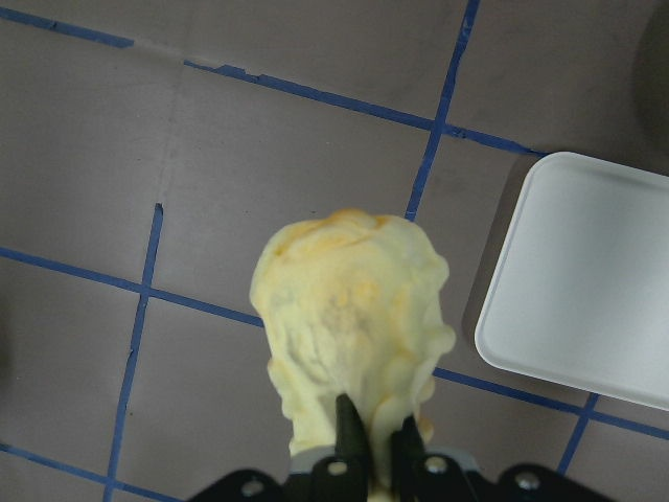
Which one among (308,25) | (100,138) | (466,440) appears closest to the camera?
(308,25)

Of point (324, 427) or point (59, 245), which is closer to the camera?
point (324, 427)

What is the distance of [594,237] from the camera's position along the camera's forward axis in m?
0.467

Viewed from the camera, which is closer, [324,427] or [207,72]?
[324,427]

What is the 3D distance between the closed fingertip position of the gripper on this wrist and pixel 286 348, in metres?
0.039

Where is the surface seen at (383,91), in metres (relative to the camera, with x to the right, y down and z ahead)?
(0.043, -0.149, 0.456)

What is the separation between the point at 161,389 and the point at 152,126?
285 mm

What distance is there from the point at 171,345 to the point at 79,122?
248 mm

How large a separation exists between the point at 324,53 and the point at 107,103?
22.0cm

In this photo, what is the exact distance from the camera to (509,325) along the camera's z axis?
0.492m

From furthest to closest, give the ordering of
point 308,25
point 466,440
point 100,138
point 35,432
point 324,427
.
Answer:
point 35,432, point 466,440, point 100,138, point 308,25, point 324,427

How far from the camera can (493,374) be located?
50.7 centimetres

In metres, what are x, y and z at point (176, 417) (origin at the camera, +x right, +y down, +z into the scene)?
(-0.181, 0.188, 0.549)

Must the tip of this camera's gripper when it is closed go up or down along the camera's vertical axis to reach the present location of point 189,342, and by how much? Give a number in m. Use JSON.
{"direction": "down", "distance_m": 0.041}

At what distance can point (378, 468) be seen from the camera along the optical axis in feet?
0.436

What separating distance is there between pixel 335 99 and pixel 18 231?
1.191 feet

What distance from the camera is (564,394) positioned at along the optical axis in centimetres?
50.6

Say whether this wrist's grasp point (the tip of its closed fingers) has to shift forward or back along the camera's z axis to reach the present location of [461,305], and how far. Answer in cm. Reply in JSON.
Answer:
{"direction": "forward", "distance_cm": 33.4}

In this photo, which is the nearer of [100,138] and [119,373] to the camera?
[100,138]

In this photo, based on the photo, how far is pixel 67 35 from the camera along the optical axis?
18.39 inches

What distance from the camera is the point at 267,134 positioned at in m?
0.473

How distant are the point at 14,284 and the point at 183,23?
13.17 inches

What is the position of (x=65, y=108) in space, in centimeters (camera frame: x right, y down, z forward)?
(-27.0, -14.2, 48.3)

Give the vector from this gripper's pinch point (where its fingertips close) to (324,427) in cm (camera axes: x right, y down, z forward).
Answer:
(-1.6, 0.1, 0.1)

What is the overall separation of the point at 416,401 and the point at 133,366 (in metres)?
0.467

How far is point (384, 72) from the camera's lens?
452 mm

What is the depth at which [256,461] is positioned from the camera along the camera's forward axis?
1.814 ft
